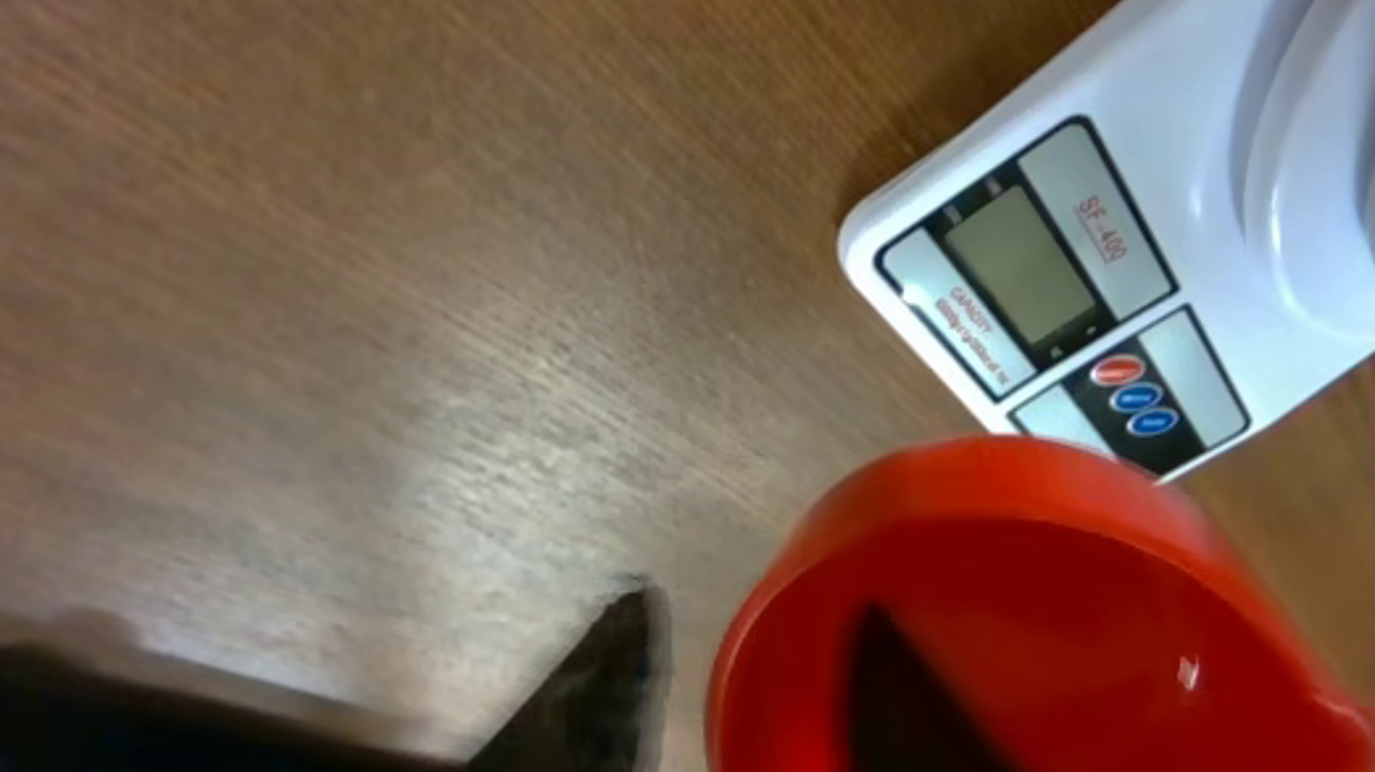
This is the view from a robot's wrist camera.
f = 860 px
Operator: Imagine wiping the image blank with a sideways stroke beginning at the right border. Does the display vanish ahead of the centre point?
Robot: yes
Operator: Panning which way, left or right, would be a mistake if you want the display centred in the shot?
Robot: left
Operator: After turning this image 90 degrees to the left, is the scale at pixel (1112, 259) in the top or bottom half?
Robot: top
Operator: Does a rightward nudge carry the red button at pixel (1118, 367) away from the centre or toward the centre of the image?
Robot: away from the centre
